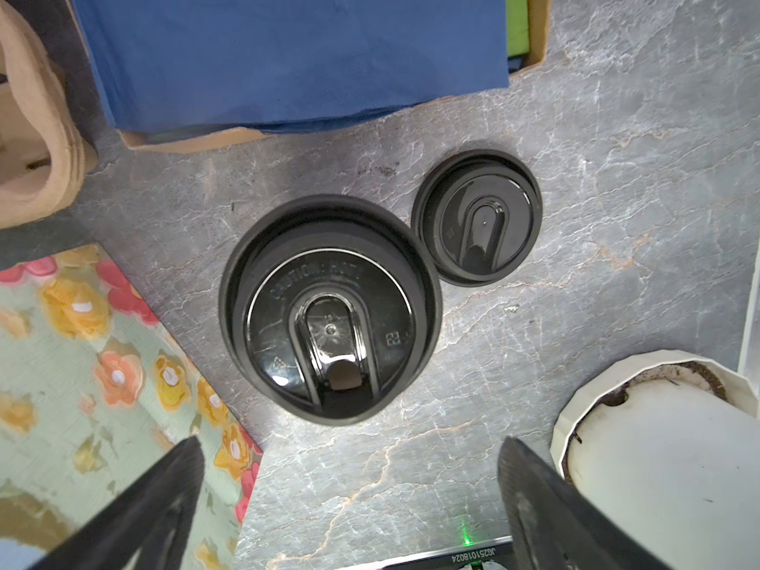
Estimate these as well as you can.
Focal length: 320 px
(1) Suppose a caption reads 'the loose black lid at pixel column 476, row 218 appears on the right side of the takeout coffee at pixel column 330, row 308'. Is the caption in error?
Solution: No.
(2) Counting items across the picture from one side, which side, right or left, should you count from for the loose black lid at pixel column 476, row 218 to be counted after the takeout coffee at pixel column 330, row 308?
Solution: Left.
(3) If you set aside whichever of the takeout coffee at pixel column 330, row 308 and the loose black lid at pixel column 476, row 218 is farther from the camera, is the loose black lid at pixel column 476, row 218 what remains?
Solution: No.
